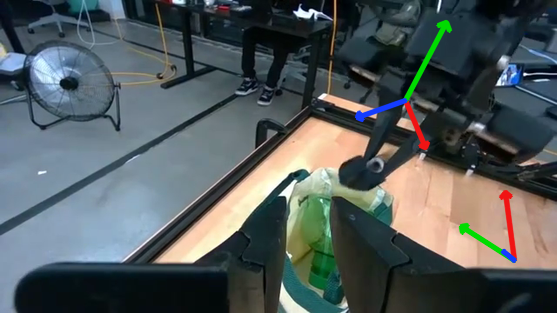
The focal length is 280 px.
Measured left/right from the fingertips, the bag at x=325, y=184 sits 45 mm to the right.
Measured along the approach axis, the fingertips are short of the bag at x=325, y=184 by 223 mm.
